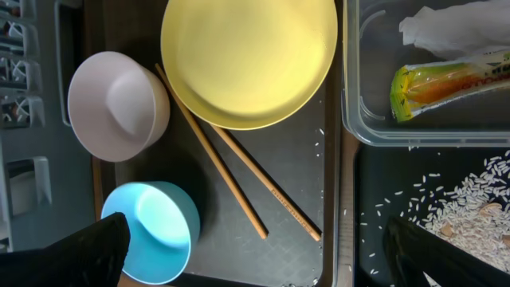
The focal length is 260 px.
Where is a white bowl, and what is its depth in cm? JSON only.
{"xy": [117, 102], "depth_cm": 33.0}
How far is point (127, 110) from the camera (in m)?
0.329
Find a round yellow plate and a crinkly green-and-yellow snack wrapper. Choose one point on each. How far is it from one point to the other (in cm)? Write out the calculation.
Round yellow plate: pixel (249, 48), depth ≈ 27.5 cm
Crinkly green-and-yellow snack wrapper: pixel (429, 84), depth ≈ 21.9 cm
Gap in the image plane ≈ 16.3 cm
Depth gap = 27.5 − 21.9 = 5.6 cm
Distance = √(gap in the image plane² + depth gap²) = √(16.3² + 5.6²) = 17.2 cm
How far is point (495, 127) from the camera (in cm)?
22.1
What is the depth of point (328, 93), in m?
0.260
